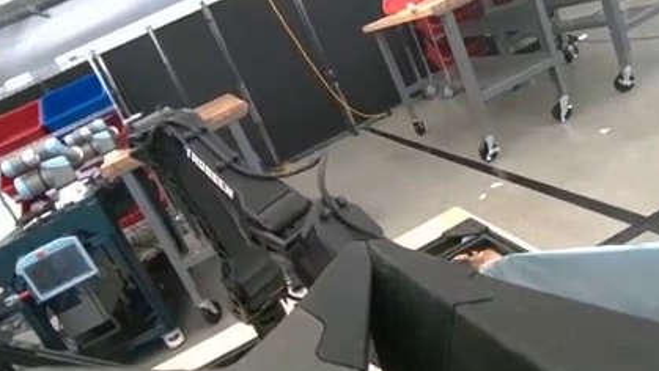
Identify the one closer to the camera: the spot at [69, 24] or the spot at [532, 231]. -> the spot at [532, 231]
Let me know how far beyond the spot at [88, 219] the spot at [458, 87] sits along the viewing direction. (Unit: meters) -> approximately 1.94 metres
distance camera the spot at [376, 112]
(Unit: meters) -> approximately 5.07 metres
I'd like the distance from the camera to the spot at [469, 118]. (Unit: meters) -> approximately 4.05 metres
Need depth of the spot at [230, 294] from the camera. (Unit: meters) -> approximately 0.74 metres
